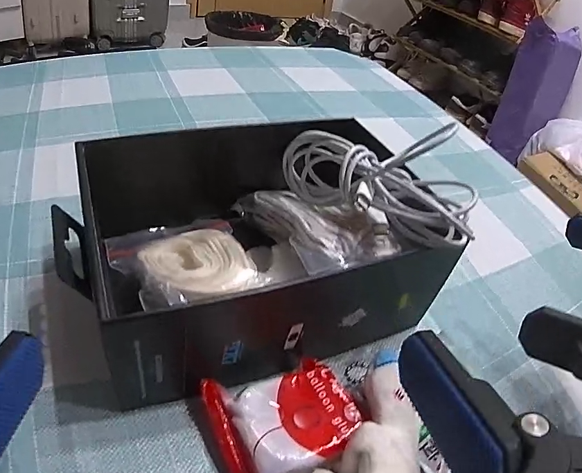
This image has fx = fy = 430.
whether pixel (418, 74) is farther from the viewer than pixel (472, 138)
Answer: yes
what depth is pixel (268, 134) at
Answer in cm.
Answer: 25.3 centimetres
Tell me if pixel (524, 133) is nearer to the camera than 200 centimetres.
Answer: yes
whats closer to the camera pixel (339, 218) or pixel (569, 167)
Answer: pixel (339, 218)
Pixel (553, 18) is less than 300 centimetres from camera, true?
Answer: yes
